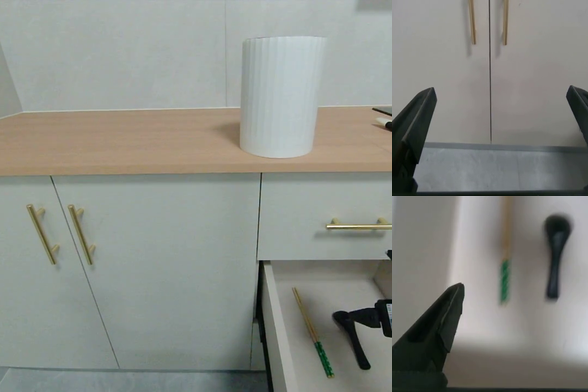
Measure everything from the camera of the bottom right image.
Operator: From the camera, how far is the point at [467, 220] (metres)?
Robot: 0.252m.
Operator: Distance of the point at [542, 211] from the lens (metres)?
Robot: 0.247m.
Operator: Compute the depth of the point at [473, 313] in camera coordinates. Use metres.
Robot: 0.294m.
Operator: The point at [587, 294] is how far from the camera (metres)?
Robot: 0.267m.
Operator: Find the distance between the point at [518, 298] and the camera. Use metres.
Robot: 0.272m.
